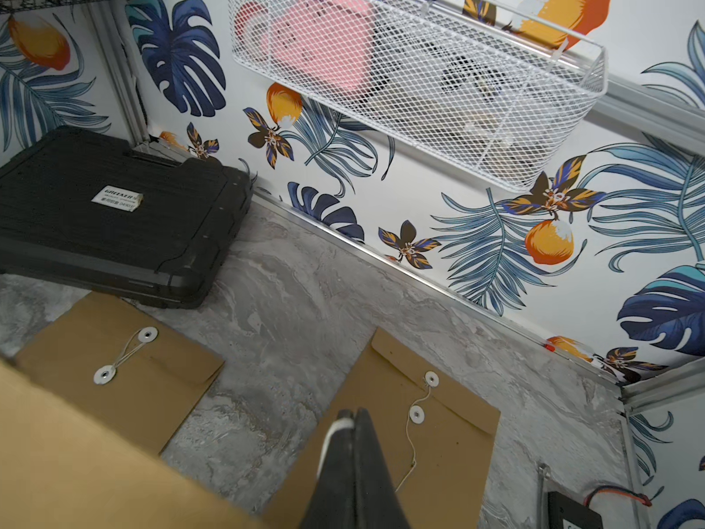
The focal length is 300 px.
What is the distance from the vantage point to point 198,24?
513 millimetres

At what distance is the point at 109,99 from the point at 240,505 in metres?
0.778

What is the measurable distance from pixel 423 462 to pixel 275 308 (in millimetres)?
320

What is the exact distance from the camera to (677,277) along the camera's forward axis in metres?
0.441

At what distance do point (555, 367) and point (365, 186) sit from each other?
0.503 metres

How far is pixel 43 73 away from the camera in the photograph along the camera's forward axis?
1.735 feet

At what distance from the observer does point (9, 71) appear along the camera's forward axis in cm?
48.8

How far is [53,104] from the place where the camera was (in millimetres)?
559

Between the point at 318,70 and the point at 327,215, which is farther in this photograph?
the point at 327,215

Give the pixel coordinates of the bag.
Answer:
(36, 435)

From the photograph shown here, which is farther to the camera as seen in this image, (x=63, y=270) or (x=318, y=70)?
(x=63, y=270)

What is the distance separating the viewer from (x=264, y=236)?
0.611 m

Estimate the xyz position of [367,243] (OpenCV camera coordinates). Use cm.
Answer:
(3.4, -4.6, 68.0)

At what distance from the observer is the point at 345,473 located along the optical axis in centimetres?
6.9

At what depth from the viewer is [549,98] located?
10.22 inches

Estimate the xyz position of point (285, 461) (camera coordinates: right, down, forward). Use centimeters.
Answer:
(-8.8, 24.0, 39.4)

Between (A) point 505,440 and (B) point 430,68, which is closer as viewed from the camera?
(B) point 430,68

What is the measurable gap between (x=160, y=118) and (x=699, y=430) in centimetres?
116.5
